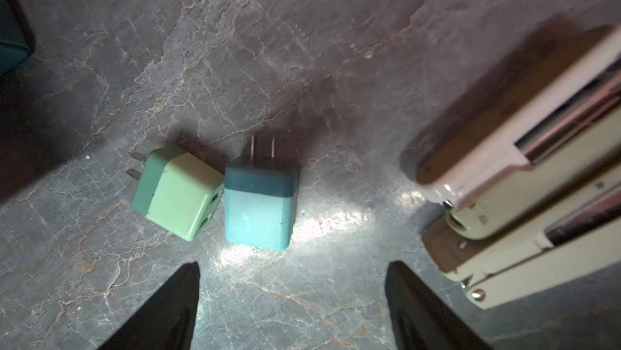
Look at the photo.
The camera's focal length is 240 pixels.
Does nudging the teal-blue plug toward the left edge of the picture mean closing in on the beige stapler sideways?
no
If you stood in front of the camera looking at it, would the beige stapler be on your left?
yes
